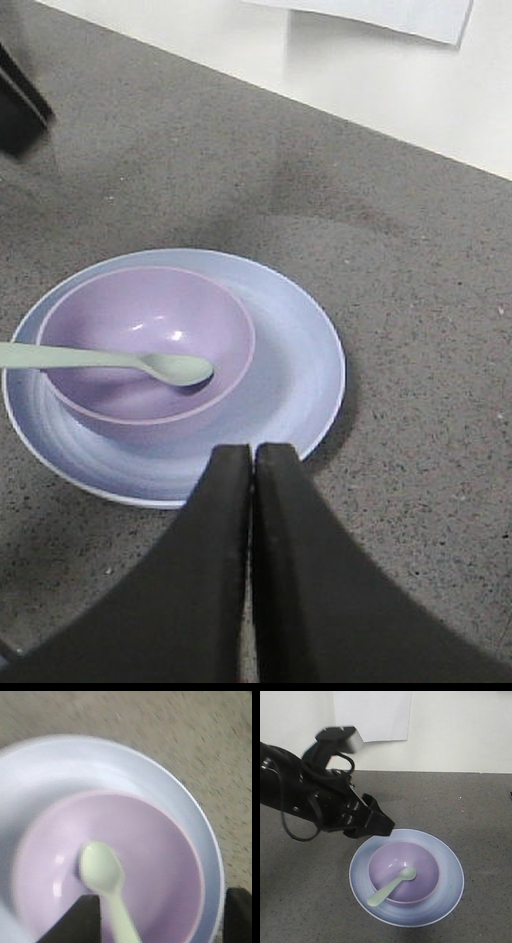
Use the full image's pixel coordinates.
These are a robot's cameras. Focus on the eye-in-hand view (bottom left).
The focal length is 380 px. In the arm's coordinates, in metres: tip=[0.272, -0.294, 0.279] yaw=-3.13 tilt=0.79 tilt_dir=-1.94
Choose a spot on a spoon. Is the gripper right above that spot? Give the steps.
Spoon: pixel (110, 890)
Where the gripper would land: (64, 939)
Offset right in the picture ≈ 0.027 m
Offset up in the picture ≈ 0.035 m
Picture right, in the arm's axes = (cos(yaw), sin(yaw)) = (cos(-3.13), sin(-3.13)) = (-1.000, -0.012)
Picture up, in the arm's axes = (-sin(yaw), cos(yaw)) = (0.012, -1.000)
Move = offset right × picture right + offset up × picture up = 0.027 × (-1.000, -0.012) + 0.035 × (0.012, -1.000) = (-0.027, -0.035) m
Target = tip + move = (0.272, -0.294) + (-0.027, -0.035) = (0.245, -0.329) m
Distance to move = √((-0.027)² + (-0.035)²) = 0.044 m
Lined up (within 0.02 m)? 0.044 ≥ 0.02, so no
